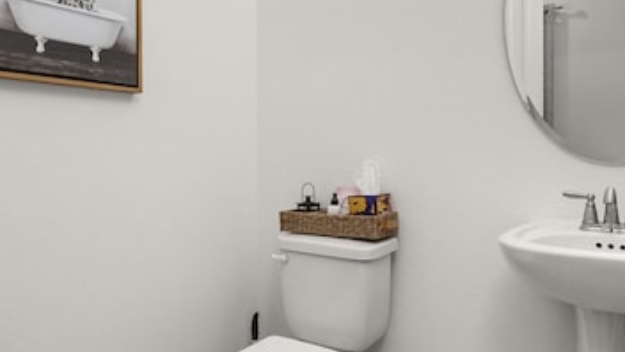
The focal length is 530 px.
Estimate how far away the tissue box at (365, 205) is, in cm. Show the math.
Edge pixels: (345, 205), (391, 203)
True span ≈ 15.1 cm
Span in pixels = √((391 − 345)² + (205 − 203)²) = 46 px
Distance from the camera = focal length × true span / span in pixels = 530 × 15.1 / 46 = 174.0 cm
